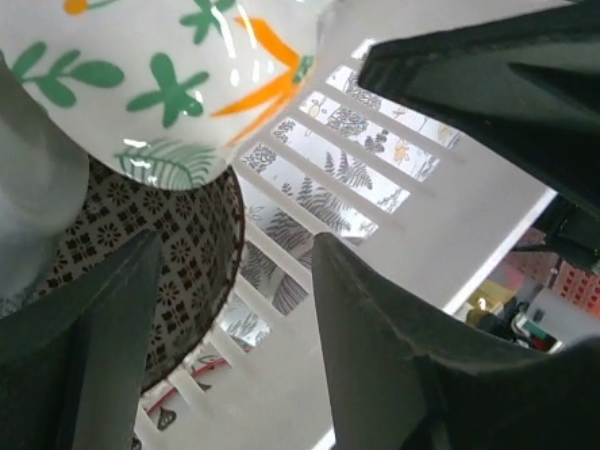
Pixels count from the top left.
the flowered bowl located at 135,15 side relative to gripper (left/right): left
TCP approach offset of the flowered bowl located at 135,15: 1 centimetre
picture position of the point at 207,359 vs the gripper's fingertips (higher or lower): lower
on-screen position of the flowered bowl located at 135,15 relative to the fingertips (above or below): above
